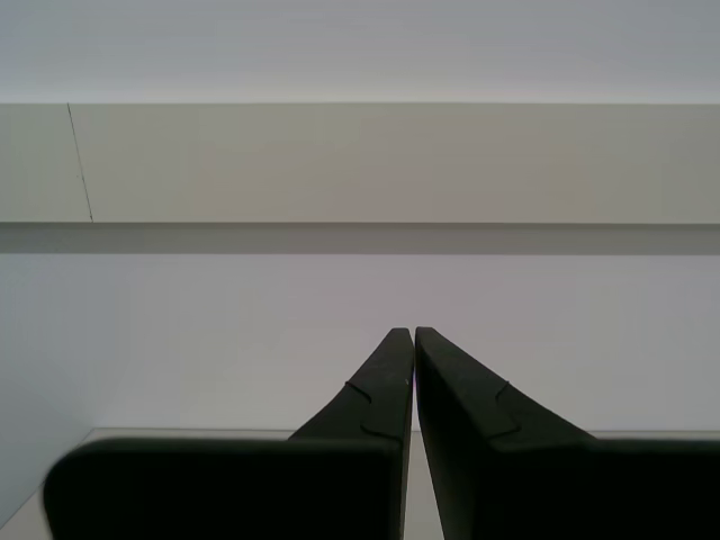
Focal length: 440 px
Input: The spot at (527, 446) or the spot at (300, 252), farther from camera?
Output: spot at (300, 252)
Input: So which is further, the spot at (421, 296) or the spot at (394, 369)?
Output: spot at (421, 296)
Input: Can you estimate how far the spot at (55, 398) is from the spot at (459, 279) (inches)?
Output: 20.8
Input: distance from camera to the spot at (459, 279) (inches)?
Output: 19.9
Input: So how far away from us is the spot at (556, 290) in this picture (inches)?
Output: 20.1
